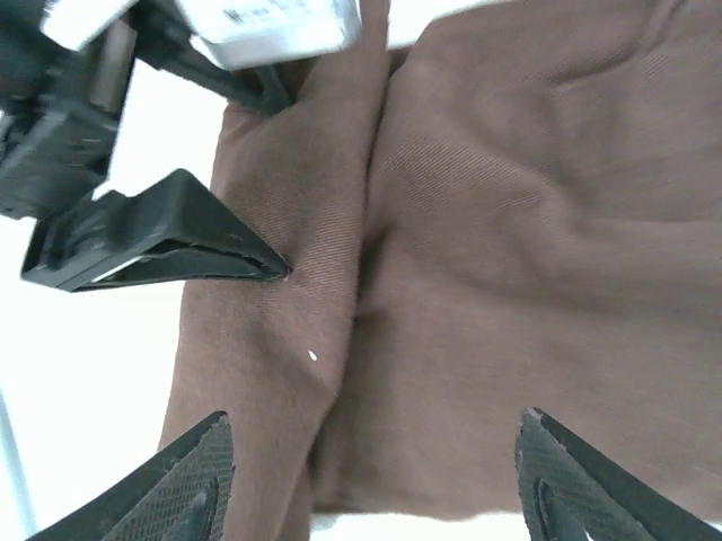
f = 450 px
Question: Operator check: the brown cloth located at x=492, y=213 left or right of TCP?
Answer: right

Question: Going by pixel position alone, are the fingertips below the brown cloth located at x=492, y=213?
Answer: yes

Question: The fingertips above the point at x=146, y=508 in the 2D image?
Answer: yes

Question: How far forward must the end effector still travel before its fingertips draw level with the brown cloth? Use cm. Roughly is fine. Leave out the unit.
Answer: 12

